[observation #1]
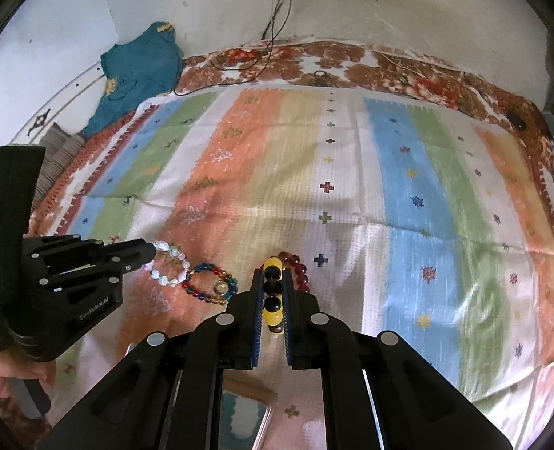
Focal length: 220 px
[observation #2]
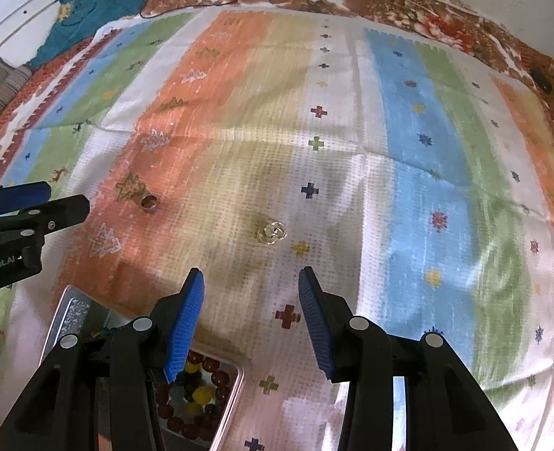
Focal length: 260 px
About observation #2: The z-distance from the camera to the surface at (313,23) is 40.3 centimeters.
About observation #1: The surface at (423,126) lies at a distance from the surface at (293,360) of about 53.6 centimeters.
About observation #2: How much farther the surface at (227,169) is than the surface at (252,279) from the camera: 4.4 centimeters.
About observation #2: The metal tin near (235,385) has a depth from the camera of 12.0 centimeters.
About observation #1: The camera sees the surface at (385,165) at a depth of 32.6 centimeters.
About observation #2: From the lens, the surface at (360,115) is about 28.4 centimeters away.
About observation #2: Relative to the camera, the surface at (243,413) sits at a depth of 16.0 centimeters.
